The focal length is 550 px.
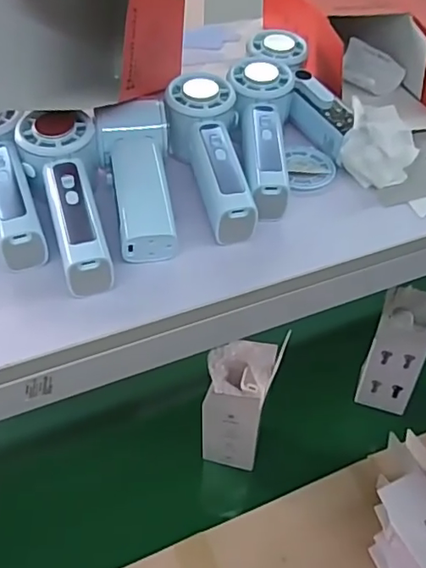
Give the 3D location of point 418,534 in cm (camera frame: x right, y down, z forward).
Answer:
(21.5, 26.2, 59.3)

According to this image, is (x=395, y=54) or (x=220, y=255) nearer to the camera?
(x=220, y=255)

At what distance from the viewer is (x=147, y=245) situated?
0.385 meters

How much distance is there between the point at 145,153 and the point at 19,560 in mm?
772

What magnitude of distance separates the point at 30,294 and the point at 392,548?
1.675 feet

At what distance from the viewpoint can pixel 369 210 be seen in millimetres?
447

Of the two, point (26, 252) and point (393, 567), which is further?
point (393, 567)

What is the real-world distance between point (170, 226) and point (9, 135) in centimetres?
14.6

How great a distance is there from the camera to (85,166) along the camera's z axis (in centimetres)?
41.0

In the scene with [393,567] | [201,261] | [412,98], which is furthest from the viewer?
[393,567]

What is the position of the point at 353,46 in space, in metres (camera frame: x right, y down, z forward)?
(0.144, -0.245, 0.557)

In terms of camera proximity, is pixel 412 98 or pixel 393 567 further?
pixel 393 567

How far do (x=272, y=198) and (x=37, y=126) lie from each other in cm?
18.4

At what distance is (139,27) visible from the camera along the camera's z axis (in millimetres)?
402

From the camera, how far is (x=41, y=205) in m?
0.402

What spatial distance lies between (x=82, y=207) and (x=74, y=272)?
2.09 inches

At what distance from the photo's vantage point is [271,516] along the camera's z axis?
2.348 ft

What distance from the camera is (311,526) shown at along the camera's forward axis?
0.714 metres

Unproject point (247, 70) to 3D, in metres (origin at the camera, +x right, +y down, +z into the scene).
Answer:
(0.030, -0.184, 0.465)

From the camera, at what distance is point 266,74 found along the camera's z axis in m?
0.463

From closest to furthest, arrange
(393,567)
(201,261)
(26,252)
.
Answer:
(26,252) < (201,261) < (393,567)

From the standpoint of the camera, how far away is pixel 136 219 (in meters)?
0.388

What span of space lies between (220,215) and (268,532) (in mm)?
485
